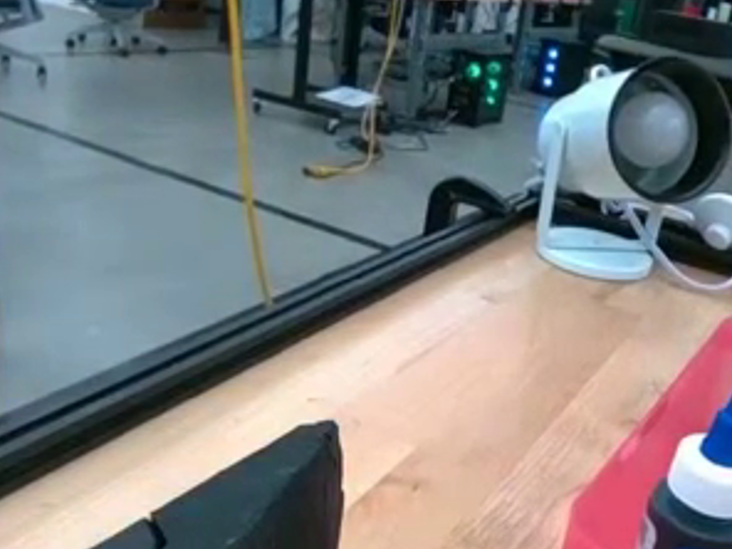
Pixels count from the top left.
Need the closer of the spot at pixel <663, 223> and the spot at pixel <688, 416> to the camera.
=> The spot at pixel <688, 416>
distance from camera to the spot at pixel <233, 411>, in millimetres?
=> ~418 mm
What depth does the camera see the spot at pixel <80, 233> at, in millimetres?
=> ~2754 mm
